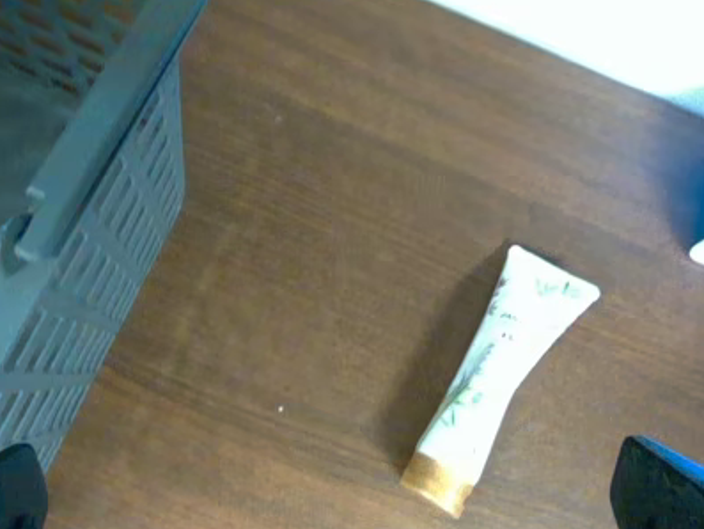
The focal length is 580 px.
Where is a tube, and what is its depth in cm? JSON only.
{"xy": [541, 297], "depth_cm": 45.5}
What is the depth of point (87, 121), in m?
0.20
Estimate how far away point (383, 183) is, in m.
0.50
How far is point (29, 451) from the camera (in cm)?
9.4
